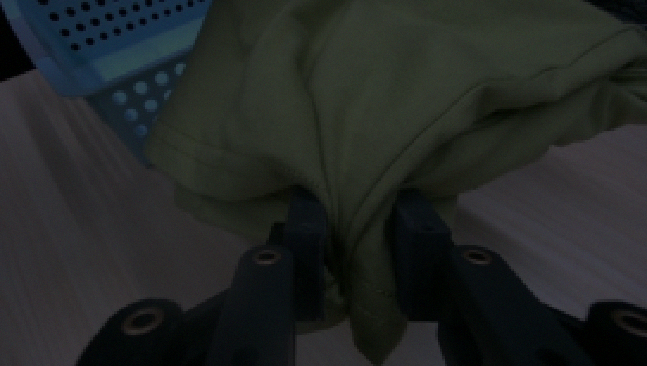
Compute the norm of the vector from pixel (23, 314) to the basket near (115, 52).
Approximately 293 mm

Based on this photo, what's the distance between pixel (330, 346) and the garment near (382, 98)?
Approximately 151 mm

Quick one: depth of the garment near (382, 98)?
Approximately 92 mm

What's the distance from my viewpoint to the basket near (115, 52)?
Approximately 377 mm

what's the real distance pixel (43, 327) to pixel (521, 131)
Approximately 269 mm

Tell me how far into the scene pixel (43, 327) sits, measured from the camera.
Approximately 200 mm

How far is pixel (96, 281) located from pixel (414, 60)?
Approximately 234 mm

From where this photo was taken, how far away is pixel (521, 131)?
Approximately 87 mm

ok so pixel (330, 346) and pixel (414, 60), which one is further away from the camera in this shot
Pixel (330, 346)

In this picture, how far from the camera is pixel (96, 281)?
Approximately 216 mm

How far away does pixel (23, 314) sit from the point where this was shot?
Approximately 205 mm

